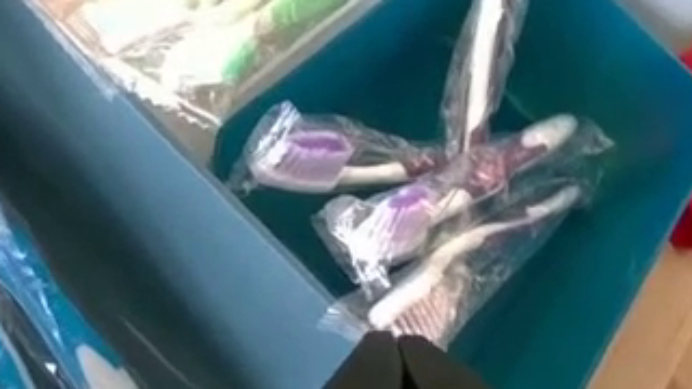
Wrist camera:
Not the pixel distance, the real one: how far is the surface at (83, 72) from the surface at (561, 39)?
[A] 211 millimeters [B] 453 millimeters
A
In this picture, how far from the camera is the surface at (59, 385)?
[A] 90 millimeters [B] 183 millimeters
B
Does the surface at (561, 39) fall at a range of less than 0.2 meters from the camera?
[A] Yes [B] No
B
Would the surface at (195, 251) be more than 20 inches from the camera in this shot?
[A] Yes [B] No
B
